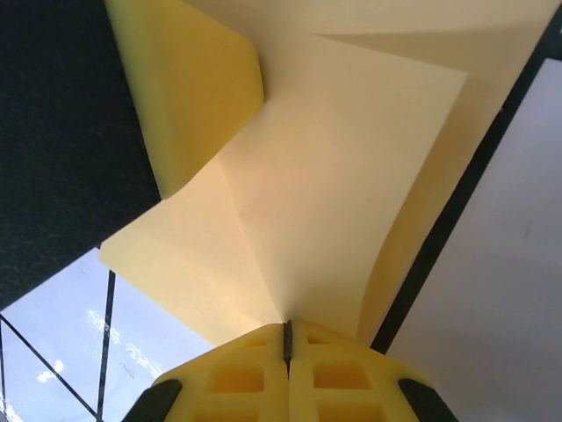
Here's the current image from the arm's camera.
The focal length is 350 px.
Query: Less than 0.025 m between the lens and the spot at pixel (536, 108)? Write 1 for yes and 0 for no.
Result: 0
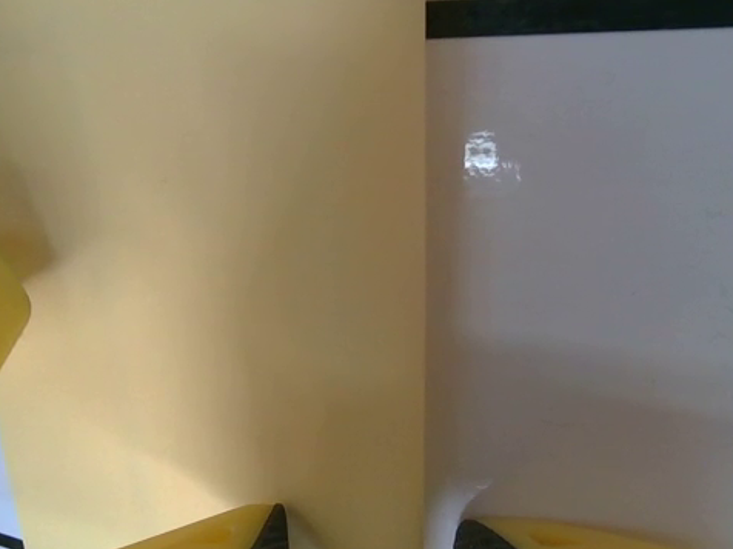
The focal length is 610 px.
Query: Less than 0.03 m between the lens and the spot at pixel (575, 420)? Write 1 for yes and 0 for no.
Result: 0
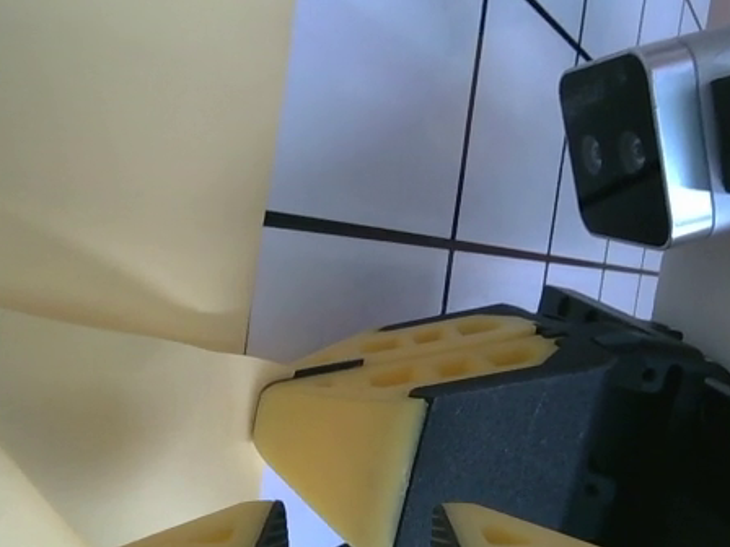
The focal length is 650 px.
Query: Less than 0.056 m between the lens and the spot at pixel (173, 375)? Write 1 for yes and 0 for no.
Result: 0
